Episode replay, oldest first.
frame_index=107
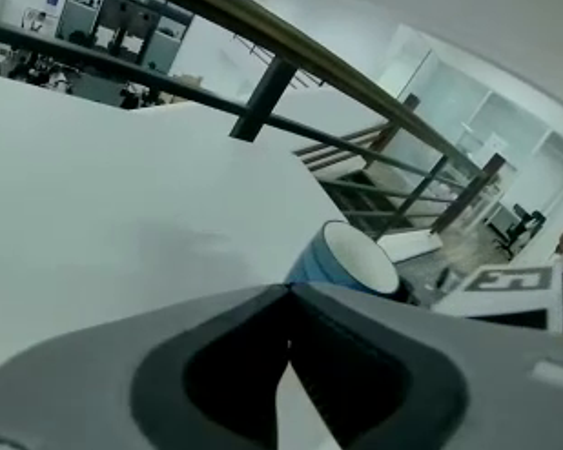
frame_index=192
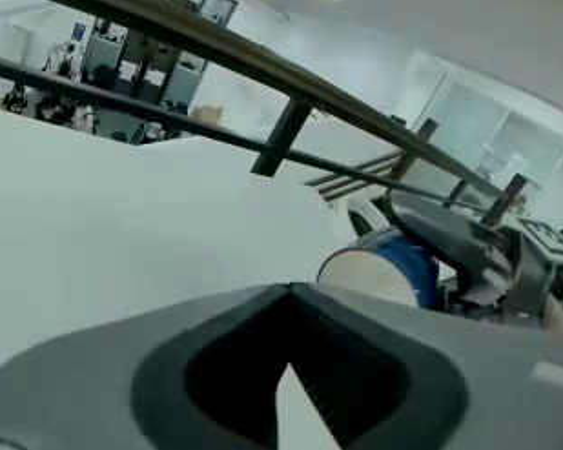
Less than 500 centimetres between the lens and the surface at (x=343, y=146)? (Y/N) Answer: Y
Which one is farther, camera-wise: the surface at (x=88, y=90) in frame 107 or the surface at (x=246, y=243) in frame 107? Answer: the surface at (x=88, y=90) in frame 107
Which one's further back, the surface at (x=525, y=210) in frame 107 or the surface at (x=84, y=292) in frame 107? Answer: the surface at (x=525, y=210) in frame 107
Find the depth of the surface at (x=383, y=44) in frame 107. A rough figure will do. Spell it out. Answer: three hundred sixty-three centimetres
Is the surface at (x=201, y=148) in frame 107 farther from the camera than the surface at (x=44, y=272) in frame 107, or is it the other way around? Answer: the surface at (x=201, y=148) in frame 107
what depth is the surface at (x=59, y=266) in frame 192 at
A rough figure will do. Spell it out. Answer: twenty-four centimetres
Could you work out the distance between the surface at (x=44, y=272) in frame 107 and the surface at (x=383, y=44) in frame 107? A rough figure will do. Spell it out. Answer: four hundred eighty-seven centimetres
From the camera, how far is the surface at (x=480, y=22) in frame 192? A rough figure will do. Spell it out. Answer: two hundred thirty-eight centimetres
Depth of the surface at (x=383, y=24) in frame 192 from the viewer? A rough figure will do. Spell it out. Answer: three hundred forty-two centimetres
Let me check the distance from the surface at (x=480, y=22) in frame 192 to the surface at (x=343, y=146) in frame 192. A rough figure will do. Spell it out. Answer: two hundred fifty-two centimetres
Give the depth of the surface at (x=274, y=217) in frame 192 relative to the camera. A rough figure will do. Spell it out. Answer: fifty-three centimetres
